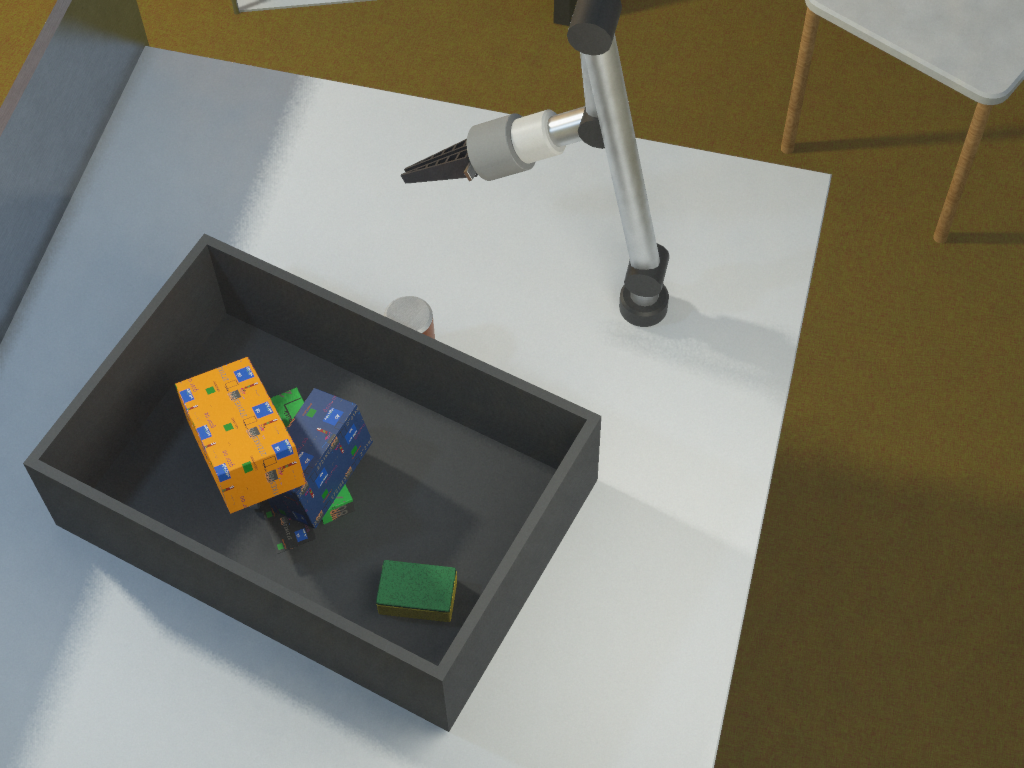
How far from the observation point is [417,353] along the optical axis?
222.8 centimetres

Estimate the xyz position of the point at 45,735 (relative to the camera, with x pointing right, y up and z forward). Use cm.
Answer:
(-57.6, -43.4, 211.0)

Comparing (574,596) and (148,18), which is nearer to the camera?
(574,596)

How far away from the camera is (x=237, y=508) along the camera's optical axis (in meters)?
2.115

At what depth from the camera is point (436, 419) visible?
2333mm

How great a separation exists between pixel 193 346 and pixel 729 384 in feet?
2.448

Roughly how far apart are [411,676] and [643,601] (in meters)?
0.349

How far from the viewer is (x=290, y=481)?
2126 millimetres

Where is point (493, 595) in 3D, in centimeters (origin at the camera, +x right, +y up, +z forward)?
(-2.2, -25.0, 201.4)

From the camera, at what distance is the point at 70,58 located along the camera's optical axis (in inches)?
96.16

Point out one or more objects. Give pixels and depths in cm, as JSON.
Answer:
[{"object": "sponge", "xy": [416, 591], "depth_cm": 216.0}]

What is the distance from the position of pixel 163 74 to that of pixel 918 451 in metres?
1.578

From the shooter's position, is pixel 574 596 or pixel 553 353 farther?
pixel 553 353

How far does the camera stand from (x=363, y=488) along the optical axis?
2279mm

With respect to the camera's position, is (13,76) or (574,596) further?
(13,76)

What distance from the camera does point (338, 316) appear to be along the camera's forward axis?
2258 millimetres

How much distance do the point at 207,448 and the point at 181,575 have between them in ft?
0.561

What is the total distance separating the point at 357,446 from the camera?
2.238 metres
